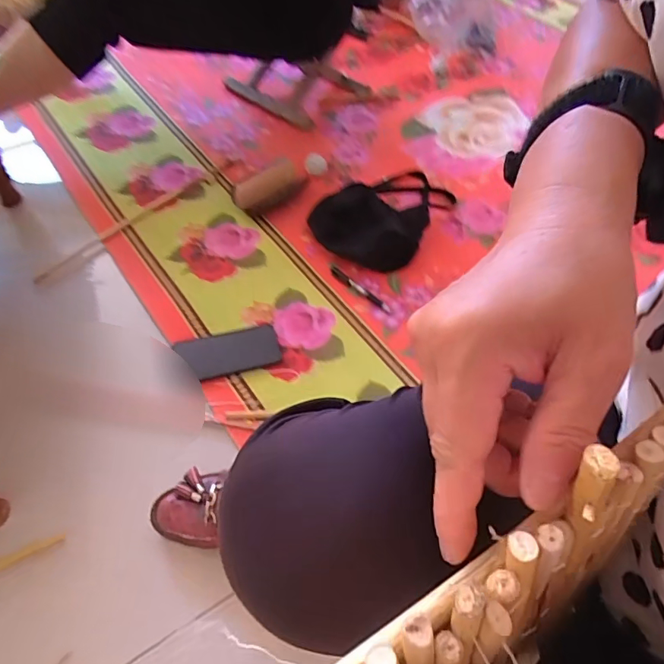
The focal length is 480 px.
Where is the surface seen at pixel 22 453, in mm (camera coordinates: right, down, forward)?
(-499, 196, 768)

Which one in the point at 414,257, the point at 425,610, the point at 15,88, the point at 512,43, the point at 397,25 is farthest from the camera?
the point at 512,43

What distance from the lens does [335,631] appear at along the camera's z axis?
19.0 centimetres

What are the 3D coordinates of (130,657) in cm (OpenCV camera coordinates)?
(-22.6, 36.5, 53.4)

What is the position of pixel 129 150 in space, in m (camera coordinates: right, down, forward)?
(-0.428, -0.384, 1.007)

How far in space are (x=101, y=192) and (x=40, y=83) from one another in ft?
0.859

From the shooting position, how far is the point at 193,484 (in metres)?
0.610

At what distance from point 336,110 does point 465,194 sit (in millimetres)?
391

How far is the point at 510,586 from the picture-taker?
0.495 feet

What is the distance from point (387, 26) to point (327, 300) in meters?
0.776

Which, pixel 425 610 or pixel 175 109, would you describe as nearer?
pixel 425 610

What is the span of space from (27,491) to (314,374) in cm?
47.5

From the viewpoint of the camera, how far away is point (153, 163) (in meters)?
1.001

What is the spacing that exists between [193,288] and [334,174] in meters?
0.414

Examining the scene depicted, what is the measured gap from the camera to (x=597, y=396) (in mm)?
160

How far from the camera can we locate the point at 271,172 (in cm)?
92.9

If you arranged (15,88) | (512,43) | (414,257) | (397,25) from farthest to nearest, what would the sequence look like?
(512,43) → (397,25) → (15,88) → (414,257)

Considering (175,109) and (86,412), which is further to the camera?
(175,109)

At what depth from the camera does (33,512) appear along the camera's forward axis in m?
0.705

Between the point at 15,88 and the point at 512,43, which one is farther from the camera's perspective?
the point at 512,43

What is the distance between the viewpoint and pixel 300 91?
1159 millimetres

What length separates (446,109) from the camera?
118.6cm

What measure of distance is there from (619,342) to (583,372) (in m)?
0.017
